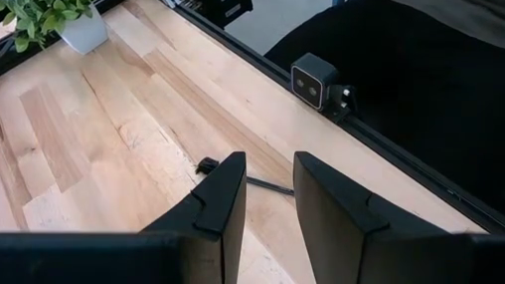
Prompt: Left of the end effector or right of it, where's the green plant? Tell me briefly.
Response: left

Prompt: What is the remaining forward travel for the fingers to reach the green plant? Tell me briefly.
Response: Something like 349 millimeters.

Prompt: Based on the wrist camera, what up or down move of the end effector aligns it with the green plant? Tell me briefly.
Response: Jog 41 millimeters up.

